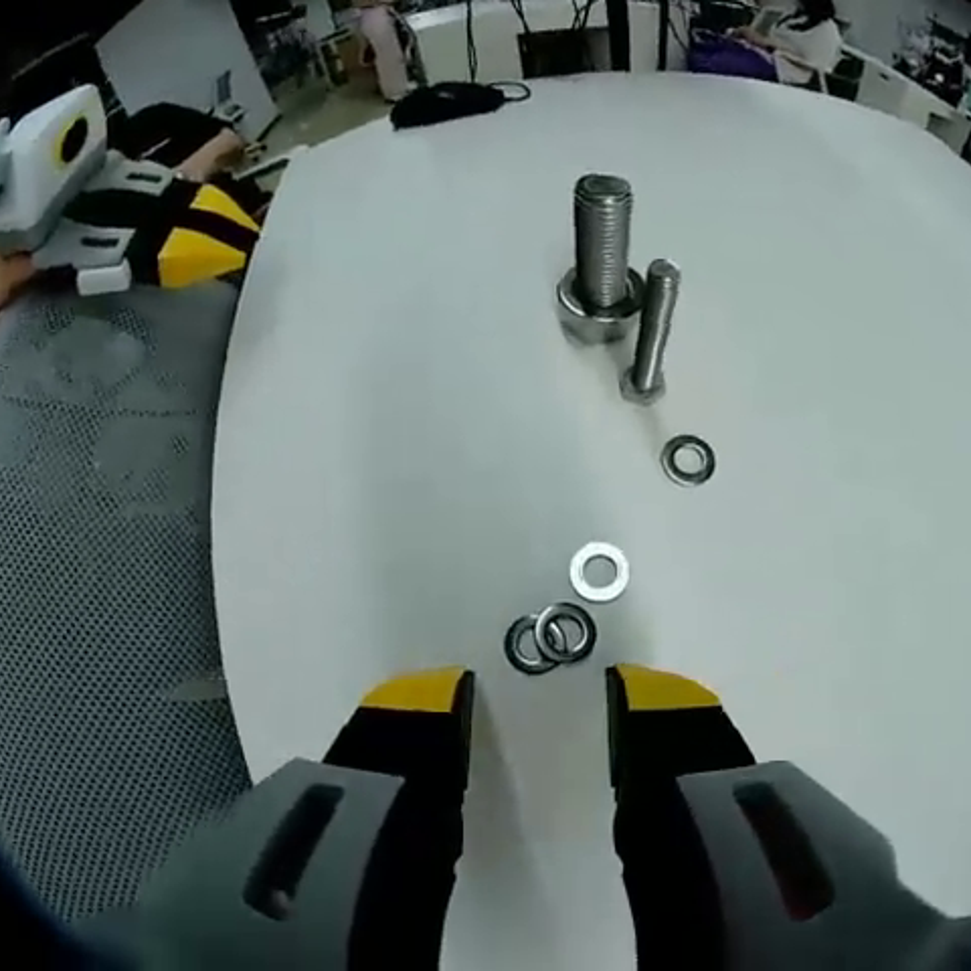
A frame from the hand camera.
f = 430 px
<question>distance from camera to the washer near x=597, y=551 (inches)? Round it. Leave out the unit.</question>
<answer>5</answer>
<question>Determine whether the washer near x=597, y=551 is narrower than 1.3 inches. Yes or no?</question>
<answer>yes</answer>
